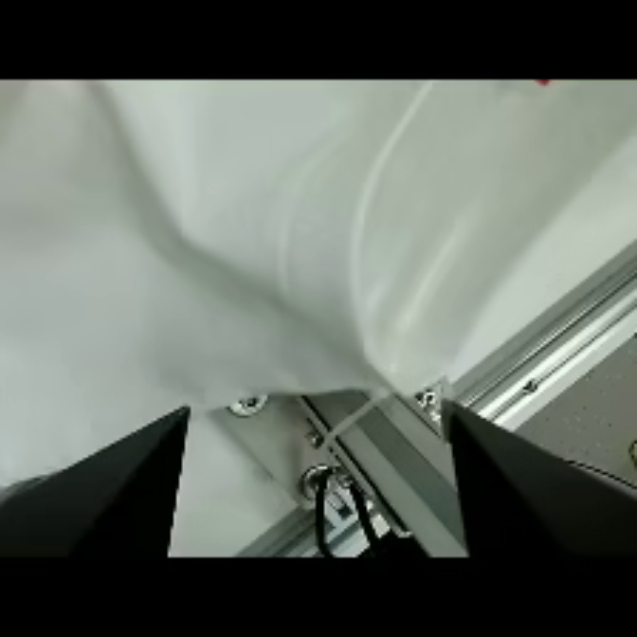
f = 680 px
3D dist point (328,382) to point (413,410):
4.4 centimetres
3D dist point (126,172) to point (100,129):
1.9 centimetres
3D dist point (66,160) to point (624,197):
28.8 centimetres
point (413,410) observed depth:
29.1 centimetres
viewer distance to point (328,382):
31.6 centimetres
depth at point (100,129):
26.4 centimetres
